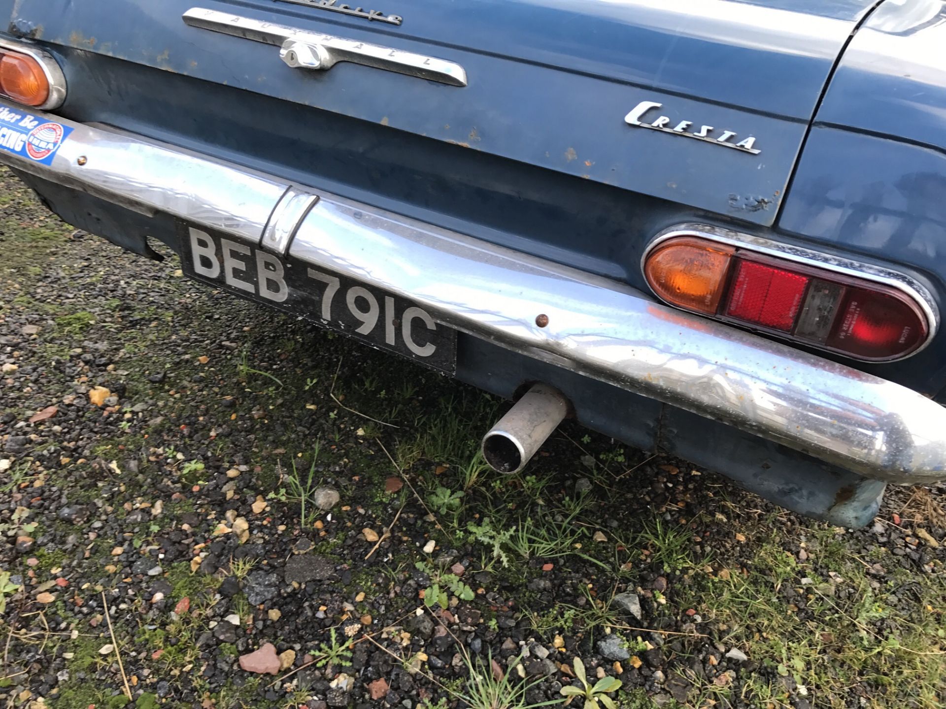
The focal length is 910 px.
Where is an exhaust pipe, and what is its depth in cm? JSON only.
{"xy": [524, 428], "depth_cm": 117.2}
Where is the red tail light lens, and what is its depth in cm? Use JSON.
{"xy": [786, 297], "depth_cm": 101.4}
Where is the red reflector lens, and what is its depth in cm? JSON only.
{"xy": [877, 325], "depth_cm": 98.6}
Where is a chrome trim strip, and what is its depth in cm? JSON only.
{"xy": [816, 263], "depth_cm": 98.5}
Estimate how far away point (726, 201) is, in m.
1.03
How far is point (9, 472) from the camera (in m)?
1.43
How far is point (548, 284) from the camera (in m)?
1.12
